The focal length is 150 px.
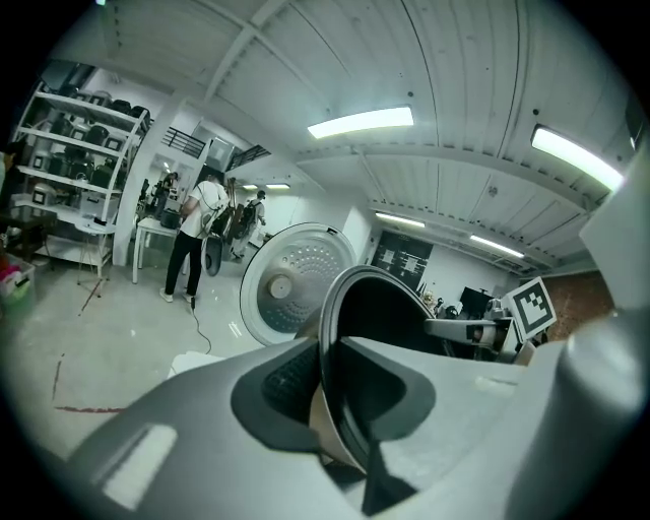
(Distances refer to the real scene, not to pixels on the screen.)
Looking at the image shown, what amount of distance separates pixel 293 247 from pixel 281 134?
3.15 meters

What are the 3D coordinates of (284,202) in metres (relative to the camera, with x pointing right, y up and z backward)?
(-1.333, 1.941, -4.666)

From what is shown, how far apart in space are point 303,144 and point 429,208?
292.3 cm

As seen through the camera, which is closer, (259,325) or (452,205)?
(259,325)

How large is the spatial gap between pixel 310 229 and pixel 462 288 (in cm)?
523.2

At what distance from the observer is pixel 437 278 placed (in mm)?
4024

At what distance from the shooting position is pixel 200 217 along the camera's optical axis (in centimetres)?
127.1

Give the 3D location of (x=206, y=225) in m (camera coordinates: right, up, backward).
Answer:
(-1.247, 0.385, -1.343)

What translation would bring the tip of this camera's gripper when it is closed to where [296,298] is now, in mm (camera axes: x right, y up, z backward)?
(-67, -16, -182)

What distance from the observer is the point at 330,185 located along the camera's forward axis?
149.89 inches

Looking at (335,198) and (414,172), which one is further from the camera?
(335,198)

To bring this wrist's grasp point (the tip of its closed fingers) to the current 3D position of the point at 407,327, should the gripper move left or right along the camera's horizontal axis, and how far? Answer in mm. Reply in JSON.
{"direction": "right", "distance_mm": 96}

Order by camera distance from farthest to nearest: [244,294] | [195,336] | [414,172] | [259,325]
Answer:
[414,172] > [195,336] > [259,325] > [244,294]

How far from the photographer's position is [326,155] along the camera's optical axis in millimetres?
2348

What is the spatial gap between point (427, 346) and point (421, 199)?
342.6 cm

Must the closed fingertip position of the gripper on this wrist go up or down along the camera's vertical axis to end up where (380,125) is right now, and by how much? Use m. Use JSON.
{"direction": "up", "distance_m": 1.315}

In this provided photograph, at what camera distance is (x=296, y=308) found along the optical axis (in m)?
0.30

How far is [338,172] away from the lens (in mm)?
2994

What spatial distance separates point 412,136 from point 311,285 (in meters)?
2.21

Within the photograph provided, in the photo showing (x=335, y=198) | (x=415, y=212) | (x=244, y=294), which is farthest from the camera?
(x=335, y=198)

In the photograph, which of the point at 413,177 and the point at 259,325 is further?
the point at 413,177

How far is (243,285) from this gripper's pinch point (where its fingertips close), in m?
0.16

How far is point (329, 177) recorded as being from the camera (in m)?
3.35

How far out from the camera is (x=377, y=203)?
3773mm

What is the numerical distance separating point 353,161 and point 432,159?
140.7 cm

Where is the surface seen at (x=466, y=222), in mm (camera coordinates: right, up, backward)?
(3018, 859, -2568)

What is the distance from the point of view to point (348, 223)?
11.731 ft
